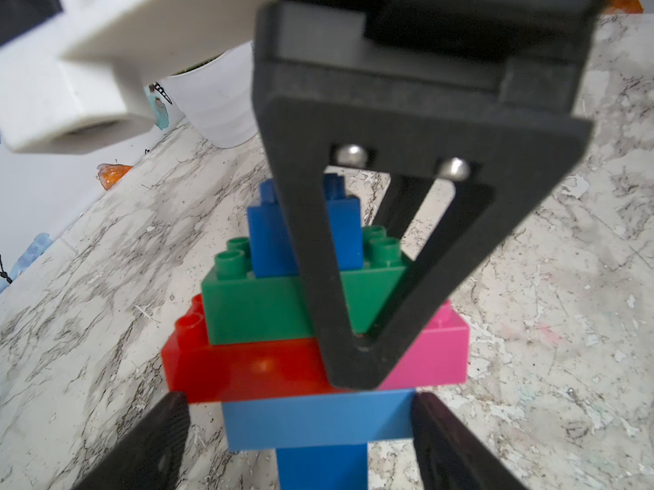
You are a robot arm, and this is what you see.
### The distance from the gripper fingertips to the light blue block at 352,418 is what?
About 1.8cm.

